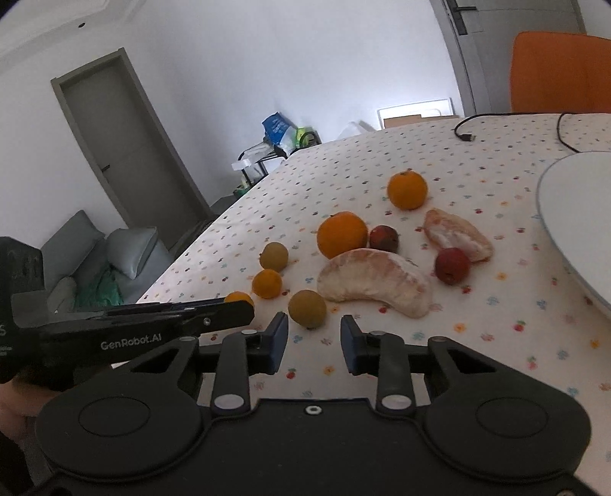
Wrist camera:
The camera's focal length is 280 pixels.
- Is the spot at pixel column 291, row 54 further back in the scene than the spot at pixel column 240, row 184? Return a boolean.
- False
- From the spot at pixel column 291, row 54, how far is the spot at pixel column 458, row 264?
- 1.9 m.
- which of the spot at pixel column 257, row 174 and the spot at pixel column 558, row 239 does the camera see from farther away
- The spot at pixel column 257, row 174.
